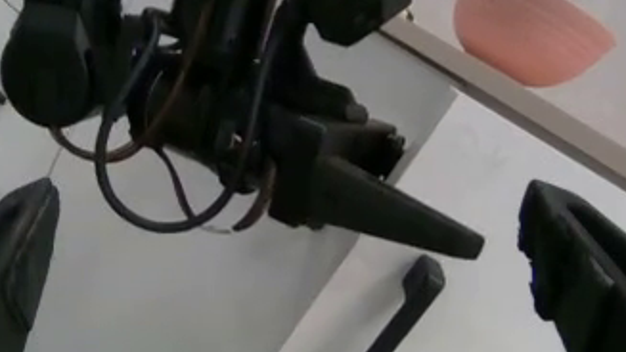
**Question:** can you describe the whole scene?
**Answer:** the view is tilted, with black gripper fingers at the left and right edges and another black robot arm with looping cables coming in from the top. behind them are pale white and grey panels with a dark handle near the bottom. a pink bowl-like object sits on a ledge in the top right corner.

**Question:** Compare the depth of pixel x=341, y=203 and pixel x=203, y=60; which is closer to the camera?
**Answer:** pixel x=341, y=203

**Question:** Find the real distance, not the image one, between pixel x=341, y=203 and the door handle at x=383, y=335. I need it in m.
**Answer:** ~0.275 m

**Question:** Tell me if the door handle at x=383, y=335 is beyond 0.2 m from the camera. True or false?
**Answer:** true

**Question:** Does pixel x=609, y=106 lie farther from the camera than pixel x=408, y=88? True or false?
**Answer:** true

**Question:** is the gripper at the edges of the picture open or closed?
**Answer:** it's open, with a wide gap between its two black fingers.

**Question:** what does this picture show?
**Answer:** a black robot arm with loose cables reaches across a white surface near a dark handle, seen from between the fingers of another gripper.

